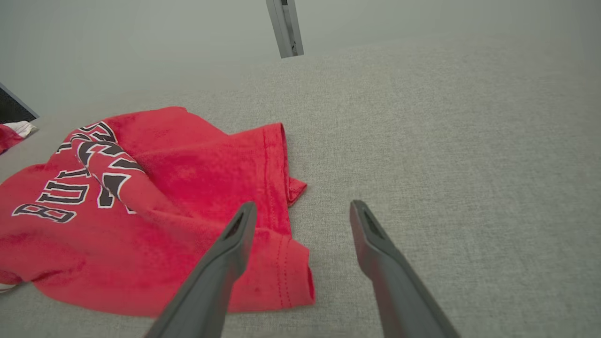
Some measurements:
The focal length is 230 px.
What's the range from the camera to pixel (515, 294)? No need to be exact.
5 inches.

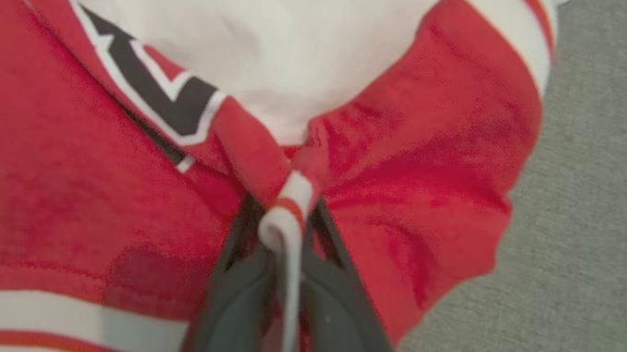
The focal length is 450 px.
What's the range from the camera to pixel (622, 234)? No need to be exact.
7 inches.

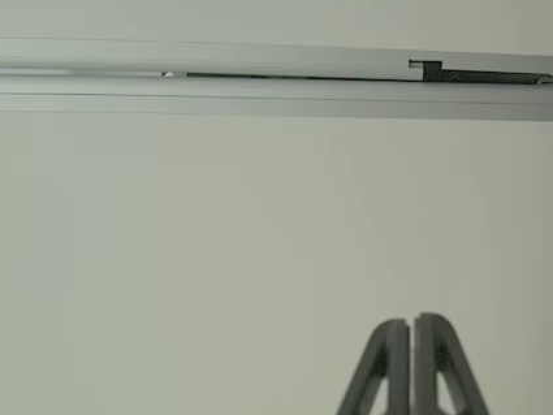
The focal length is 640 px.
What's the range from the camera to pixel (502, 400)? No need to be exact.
31 inches.

